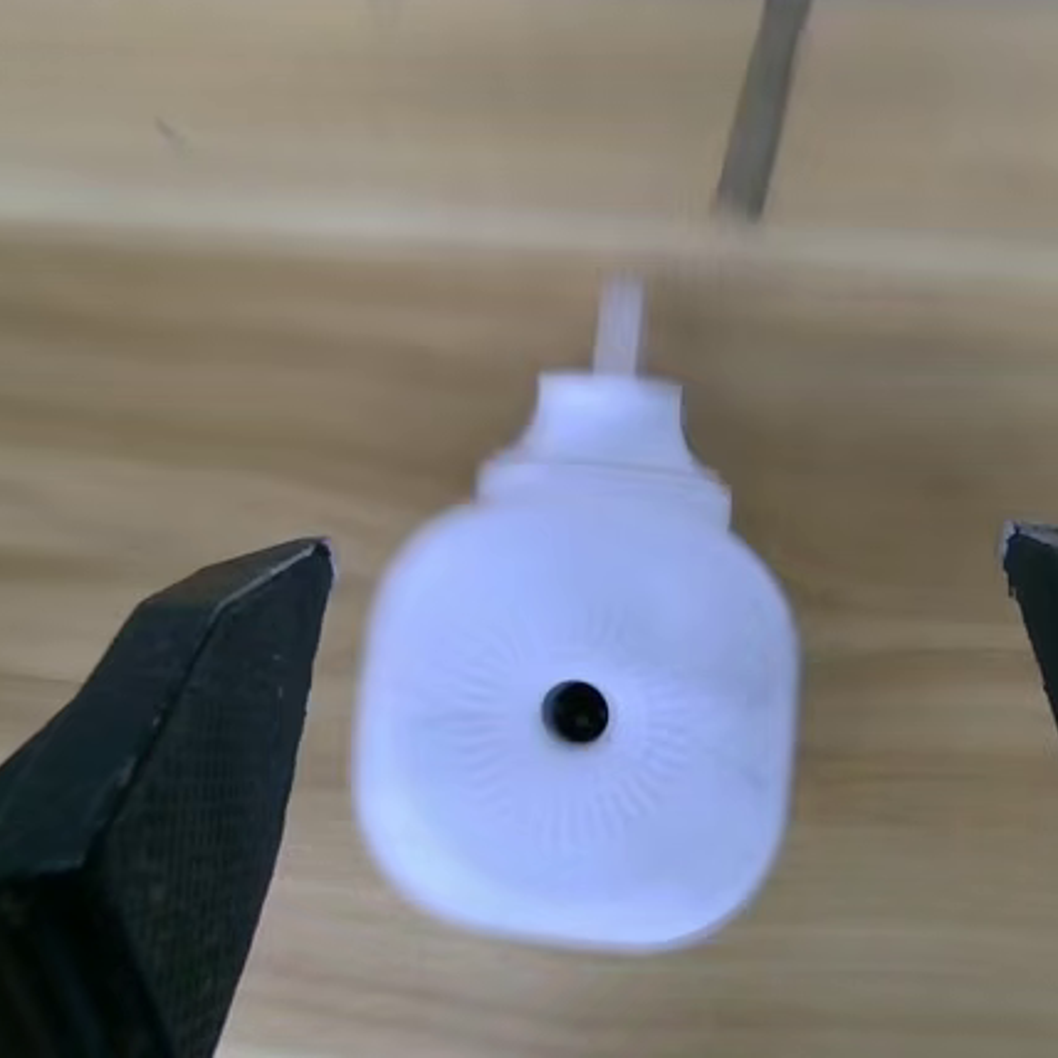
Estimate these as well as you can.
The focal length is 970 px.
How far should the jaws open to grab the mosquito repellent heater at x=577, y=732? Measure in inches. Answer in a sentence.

The mosquito repellent heater at x=577, y=732 measures 2.1 inches across.

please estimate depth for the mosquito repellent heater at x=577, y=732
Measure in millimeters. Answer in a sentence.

The z-distance from the camera to the mosquito repellent heater at x=577, y=732 is 119 millimeters.

